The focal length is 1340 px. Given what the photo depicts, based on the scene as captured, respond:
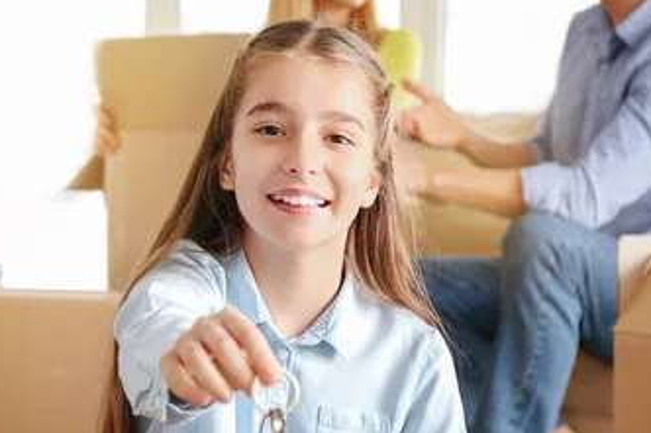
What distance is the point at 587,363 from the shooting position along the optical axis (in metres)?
2.31

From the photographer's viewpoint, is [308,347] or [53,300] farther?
[53,300]

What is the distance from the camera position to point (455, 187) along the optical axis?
2132mm

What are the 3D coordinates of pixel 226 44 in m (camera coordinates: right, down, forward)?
(-0.14, -0.25, 1.91)

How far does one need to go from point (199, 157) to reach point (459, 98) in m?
3.04

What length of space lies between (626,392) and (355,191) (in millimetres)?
372

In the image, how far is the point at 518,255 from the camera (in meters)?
2.15

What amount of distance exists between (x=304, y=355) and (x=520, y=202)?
113cm

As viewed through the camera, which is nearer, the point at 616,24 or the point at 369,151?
the point at 369,151

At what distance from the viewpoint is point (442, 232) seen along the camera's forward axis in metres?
2.82

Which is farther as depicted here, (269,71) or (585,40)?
(585,40)

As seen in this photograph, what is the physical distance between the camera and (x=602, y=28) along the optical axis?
7.92 feet

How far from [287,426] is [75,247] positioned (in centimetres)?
372

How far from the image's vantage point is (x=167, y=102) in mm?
1944

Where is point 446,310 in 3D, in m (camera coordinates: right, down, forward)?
(0.21, 0.16, 2.35)

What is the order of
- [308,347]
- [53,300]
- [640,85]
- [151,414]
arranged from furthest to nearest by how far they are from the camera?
[640,85]
[53,300]
[308,347]
[151,414]

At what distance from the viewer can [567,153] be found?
2.44 meters

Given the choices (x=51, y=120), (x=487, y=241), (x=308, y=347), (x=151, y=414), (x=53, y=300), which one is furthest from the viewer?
(x=51, y=120)

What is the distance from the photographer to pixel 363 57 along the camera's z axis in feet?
3.87

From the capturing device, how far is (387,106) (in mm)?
1197

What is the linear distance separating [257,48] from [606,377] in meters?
1.31

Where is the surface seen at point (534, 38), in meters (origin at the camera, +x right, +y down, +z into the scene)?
(0.63, -0.54, 4.06)

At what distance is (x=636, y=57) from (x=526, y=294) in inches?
18.6
